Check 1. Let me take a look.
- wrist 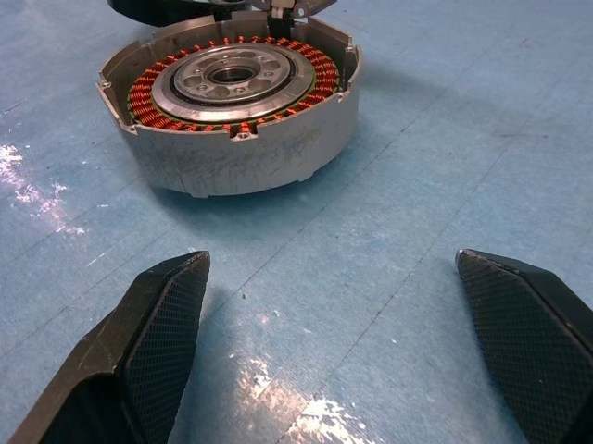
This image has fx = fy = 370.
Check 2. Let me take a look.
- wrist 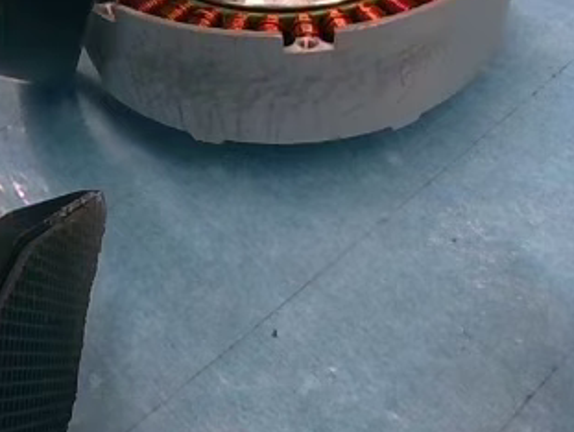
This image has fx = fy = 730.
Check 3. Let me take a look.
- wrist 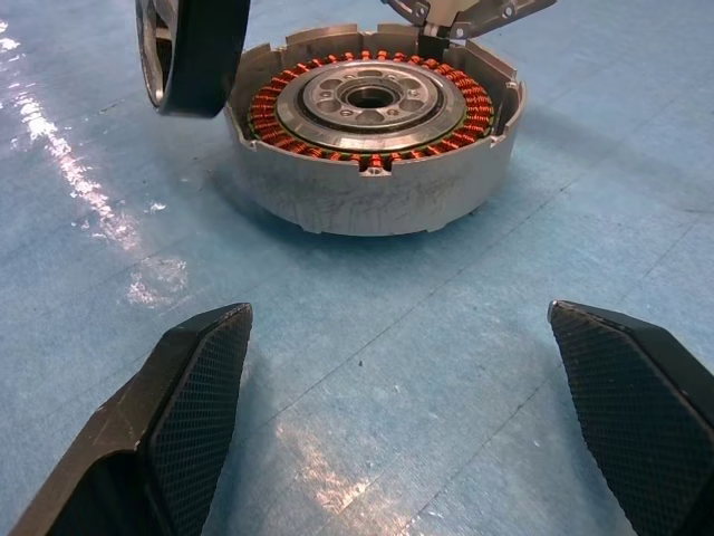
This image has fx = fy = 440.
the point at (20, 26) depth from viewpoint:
27 centimetres
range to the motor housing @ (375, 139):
13 centimetres
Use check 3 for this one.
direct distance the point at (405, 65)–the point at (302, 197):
7 centimetres
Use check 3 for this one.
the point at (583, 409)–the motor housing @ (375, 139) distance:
9 centimetres
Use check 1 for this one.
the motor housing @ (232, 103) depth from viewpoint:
12 centimetres
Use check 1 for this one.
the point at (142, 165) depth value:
12 centimetres
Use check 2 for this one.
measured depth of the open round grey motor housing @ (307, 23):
12 centimetres
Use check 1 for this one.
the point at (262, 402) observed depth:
9 centimetres
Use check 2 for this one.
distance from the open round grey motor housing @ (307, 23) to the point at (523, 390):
7 centimetres
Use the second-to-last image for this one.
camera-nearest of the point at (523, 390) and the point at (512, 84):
the point at (523, 390)
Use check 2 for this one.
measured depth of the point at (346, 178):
14 centimetres
